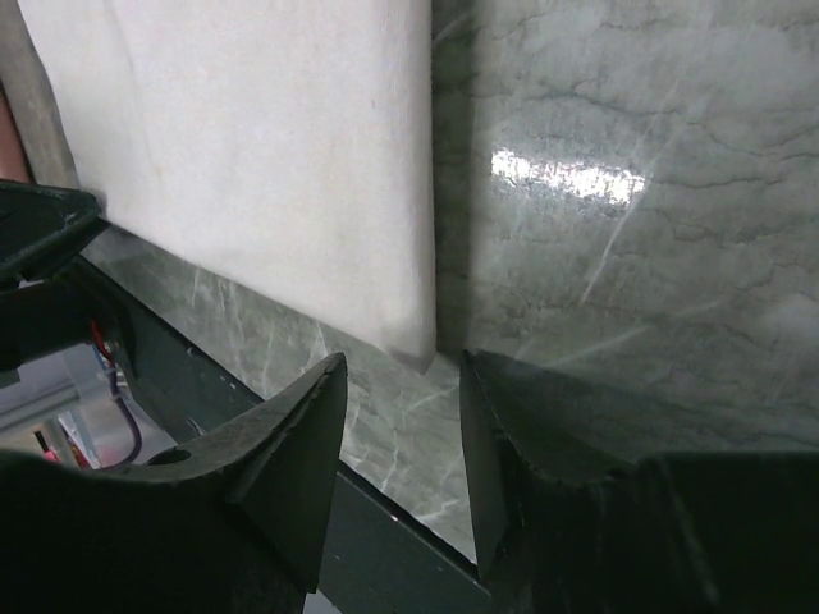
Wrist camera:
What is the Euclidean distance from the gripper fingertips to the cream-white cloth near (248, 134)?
The gap is 9.3 cm.
